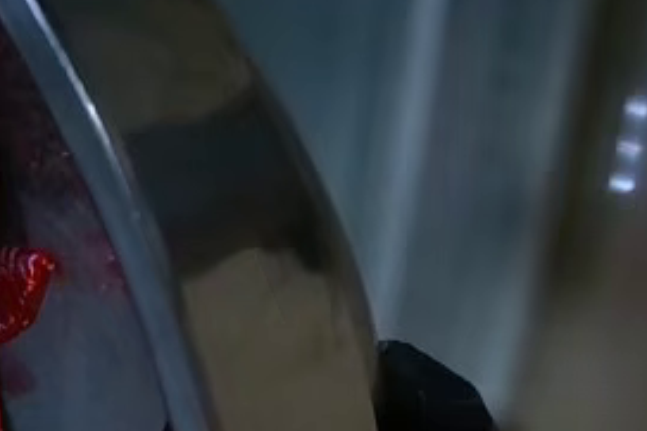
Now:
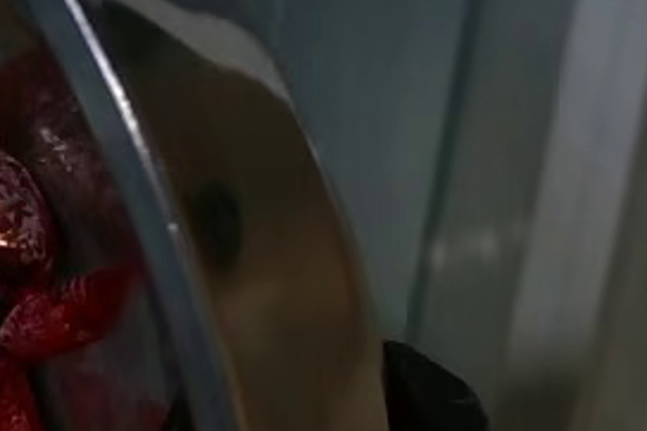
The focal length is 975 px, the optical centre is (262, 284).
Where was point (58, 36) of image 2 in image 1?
on the gripper
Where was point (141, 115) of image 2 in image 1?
on the gripper
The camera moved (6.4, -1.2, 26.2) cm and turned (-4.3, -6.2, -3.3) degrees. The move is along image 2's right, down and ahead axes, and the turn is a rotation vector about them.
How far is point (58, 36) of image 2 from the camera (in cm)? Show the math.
Match in image 1: it moves with the camera, so can't triangulate
Estimated depth ≈ 6.3 cm
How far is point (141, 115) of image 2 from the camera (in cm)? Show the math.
Match in image 1: it moves with the camera, so can't triangulate
Estimated depth ≈ 6.4 cm
